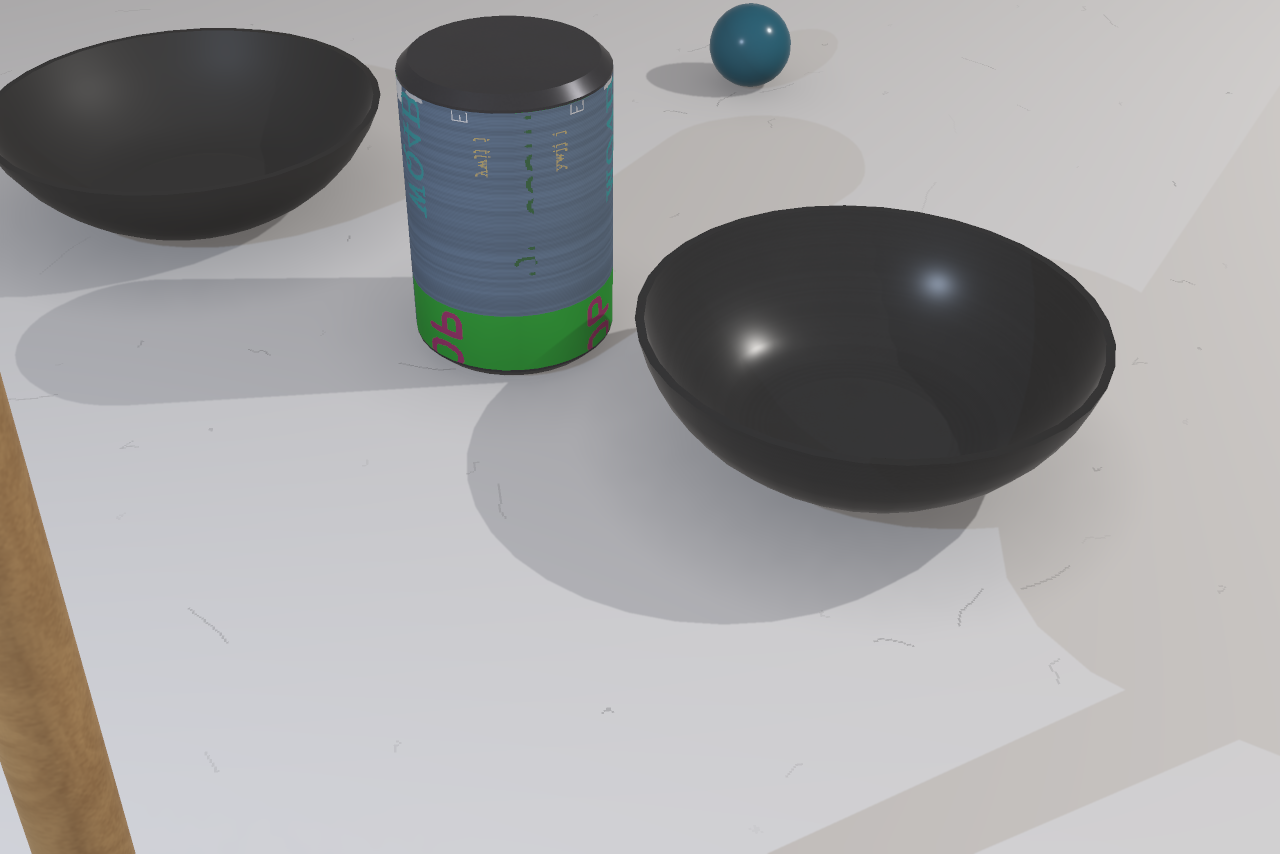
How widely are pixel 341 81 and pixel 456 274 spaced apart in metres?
0.191

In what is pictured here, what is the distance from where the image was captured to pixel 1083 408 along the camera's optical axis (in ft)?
1.539

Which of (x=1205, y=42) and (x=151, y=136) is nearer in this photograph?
(x=151, y=136)

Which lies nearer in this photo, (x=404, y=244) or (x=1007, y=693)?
(x=1007, y=693)

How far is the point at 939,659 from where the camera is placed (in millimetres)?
451

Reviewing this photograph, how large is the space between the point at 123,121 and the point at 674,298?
0.303 meters

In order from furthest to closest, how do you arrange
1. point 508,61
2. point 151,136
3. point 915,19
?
point 915,19 → point 151,136 → point 508,61

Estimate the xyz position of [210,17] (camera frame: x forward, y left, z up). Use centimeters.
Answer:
(83.1, 23.0, 21.9)

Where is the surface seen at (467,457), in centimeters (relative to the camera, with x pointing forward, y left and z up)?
(52.5, 5.8, -1.0)

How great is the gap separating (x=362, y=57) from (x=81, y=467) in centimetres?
34.3

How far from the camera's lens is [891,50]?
808 mm

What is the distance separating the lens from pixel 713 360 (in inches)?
21.52

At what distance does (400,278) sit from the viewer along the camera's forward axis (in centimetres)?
61.8

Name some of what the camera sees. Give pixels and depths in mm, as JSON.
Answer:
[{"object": "can", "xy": [509, 191], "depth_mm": 516}]

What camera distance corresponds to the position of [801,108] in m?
0.750

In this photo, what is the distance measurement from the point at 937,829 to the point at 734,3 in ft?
1.864

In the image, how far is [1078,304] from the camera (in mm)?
523

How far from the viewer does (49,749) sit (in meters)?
0.243
